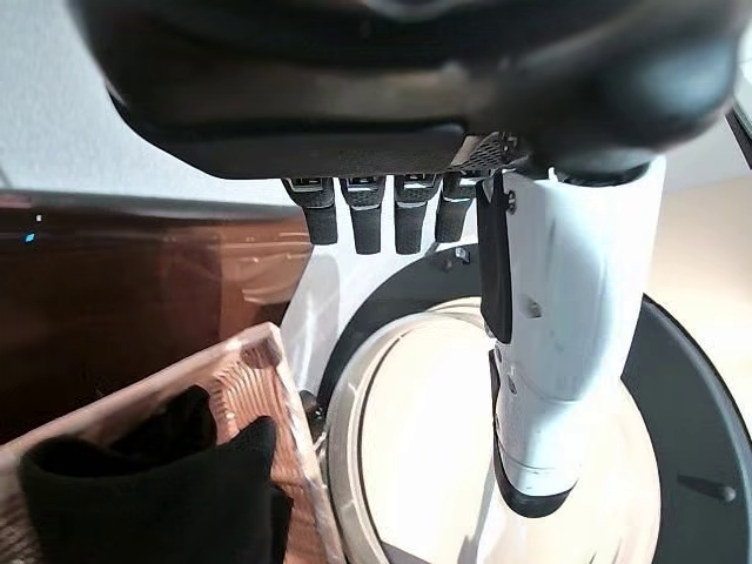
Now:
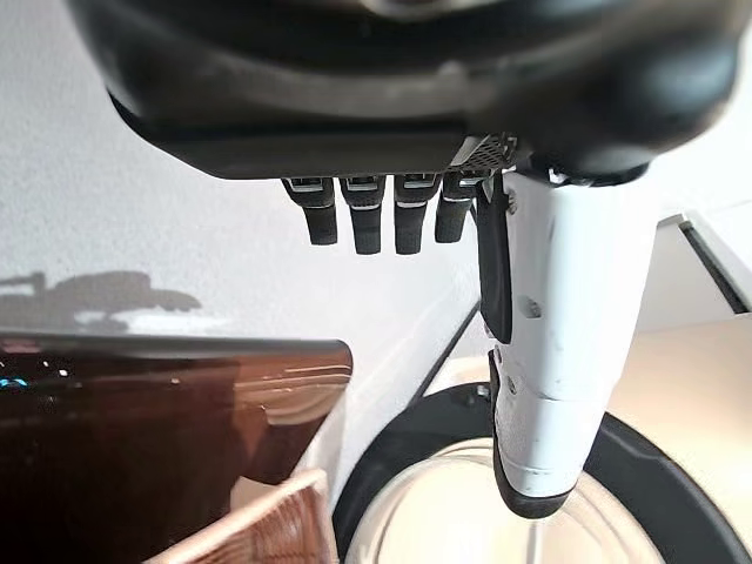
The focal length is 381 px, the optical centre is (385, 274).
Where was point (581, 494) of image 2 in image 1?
hidden
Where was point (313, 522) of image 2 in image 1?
[271, 377]
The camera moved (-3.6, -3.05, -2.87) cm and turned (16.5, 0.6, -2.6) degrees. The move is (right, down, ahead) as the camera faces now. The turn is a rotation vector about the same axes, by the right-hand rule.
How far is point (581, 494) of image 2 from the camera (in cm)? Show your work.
Match in image 1: hidden, so can't triangulate
Depth ≈ 32.4 cm
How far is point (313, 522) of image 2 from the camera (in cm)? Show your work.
Match in image 1: (271, 377)
Lens distortion: small
With the camera's turn undone = (271, 377) rotated by (-16.5, -0.6, 2.6) degrees = (243, 503)
Parallax in x = 243 − 313 = -70 px
Pixels from centre = 243 − 385 = -142 px
Depth = (focal length × move right − pixels from centre × move ahead) ÷ parallax = (381 × (-3.6) − (-142) × (-2.87)) ÷ (-70) = (-1371.6 − 407.54) ÷ (-70) = -1779.14 ÷ (-70) = 25.4 cm
